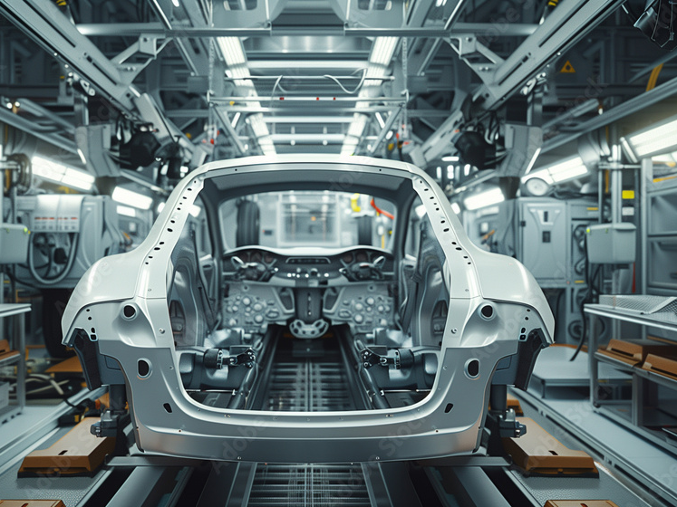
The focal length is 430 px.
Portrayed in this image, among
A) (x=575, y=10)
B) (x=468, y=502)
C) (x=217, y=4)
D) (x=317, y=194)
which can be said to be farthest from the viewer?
(x=317, y=194)

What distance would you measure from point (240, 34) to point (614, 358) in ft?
14.0

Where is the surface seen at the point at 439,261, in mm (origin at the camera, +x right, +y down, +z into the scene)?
(603, 46, 2665)

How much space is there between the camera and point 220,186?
3.38 metres

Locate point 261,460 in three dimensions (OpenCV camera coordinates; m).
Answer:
(-0.34, 0.91, 1.85)

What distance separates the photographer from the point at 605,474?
117 inches

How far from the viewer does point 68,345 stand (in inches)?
75.8

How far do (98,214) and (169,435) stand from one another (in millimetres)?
4628

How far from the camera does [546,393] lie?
465 centimetres

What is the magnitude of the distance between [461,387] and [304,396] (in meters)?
2.06

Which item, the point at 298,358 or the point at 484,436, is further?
the point at 298,358

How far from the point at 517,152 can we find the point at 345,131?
275 centimetres

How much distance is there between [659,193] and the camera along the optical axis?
544 cm

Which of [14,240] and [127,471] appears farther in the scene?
[14,240]

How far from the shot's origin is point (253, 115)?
18.4 ft

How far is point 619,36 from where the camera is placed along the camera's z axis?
6110 mm

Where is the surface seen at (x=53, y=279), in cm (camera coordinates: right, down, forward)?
(-379, 34, 539)

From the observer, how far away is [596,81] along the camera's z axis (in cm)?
589

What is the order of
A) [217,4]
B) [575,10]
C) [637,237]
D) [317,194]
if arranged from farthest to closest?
1. [317,194]
2. [637,237]
3. [217,4]
4. [575,10]

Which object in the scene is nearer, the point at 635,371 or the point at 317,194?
the point at 635,371

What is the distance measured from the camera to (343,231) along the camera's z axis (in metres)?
9.35

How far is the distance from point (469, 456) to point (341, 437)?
79 centimetres

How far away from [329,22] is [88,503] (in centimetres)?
517
